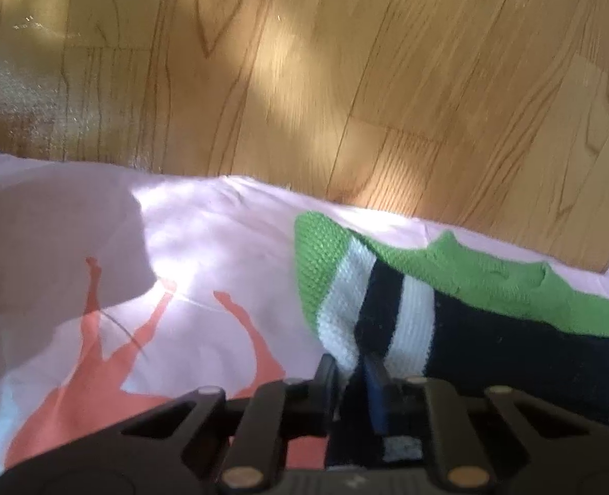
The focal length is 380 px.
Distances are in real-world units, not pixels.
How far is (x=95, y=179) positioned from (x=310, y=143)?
0.188 meters

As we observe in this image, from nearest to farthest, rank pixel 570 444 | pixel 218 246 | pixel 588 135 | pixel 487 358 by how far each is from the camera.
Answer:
pixel 570 444 < pixel 487 358 < pixel 218 246 < pixel 588 135

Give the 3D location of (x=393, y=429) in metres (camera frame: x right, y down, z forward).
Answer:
(0.022, 0.048, 0.090)

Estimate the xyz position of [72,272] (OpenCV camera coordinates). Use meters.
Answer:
(-0.140, 0.012, 0.197)

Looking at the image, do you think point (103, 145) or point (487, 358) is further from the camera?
point (103, 145)

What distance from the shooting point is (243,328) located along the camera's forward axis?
7.81 inches

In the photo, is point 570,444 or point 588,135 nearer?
point 570,444

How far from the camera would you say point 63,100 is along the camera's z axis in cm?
27.6

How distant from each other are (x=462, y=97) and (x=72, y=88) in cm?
34.4

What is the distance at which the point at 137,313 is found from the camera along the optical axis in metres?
0.188

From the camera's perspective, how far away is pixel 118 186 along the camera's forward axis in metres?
0.283

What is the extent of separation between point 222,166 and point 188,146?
0.036 meters

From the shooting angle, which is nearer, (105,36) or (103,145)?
(105,36)

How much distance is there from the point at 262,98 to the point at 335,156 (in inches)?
3.23

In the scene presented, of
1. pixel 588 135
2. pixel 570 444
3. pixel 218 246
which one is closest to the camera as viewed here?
pixel 570 444

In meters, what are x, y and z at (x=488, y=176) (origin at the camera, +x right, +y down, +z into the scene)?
(0.177, -0.072, 0.338)

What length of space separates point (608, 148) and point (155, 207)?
17.59 inches

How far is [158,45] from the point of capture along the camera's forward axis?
0.263m

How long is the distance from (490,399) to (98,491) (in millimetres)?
87

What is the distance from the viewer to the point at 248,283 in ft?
0.747

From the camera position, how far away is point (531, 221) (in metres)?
0.363

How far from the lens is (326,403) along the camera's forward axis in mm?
94

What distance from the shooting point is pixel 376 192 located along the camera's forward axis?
0.349 meters
